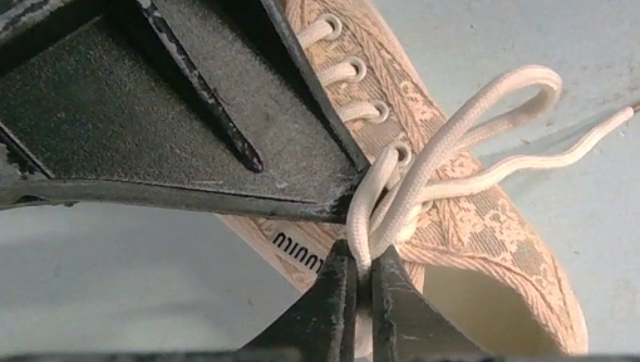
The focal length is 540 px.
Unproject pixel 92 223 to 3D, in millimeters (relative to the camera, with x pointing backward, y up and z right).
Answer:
(-239, -18, -96)

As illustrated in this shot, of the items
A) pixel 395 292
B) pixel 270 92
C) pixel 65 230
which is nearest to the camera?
pixel 395 292

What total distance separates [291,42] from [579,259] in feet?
0.585

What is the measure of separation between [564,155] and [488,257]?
0.091m

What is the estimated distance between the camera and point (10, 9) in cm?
9.3

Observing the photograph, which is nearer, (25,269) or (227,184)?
(227,184)

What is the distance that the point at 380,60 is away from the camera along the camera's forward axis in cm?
17.5

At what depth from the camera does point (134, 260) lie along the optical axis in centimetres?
24.0

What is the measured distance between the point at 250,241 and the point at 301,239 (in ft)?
0.086

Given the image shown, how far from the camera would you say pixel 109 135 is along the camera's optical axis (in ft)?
0.366

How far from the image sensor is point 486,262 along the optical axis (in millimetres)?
163

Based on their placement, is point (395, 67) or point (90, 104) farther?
point (395, 67)

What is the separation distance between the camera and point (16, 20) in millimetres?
93

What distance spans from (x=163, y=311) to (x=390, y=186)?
0.146 metres

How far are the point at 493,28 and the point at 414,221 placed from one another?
110 mm

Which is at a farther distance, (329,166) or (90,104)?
(329,166)

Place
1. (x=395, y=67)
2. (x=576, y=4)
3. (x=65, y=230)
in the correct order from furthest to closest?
(x=65, y=230) → (x=576, y=4) → (x=395, y=67)

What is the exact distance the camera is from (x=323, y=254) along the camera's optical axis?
17.2 centimetres

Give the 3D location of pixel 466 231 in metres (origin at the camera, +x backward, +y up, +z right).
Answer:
(-0.163, -0.016, 0.046)

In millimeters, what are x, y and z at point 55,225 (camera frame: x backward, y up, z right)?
(-240, -19, -111)

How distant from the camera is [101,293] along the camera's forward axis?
0.243 m

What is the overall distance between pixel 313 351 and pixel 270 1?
0.247 ft

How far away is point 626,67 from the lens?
0.222 m
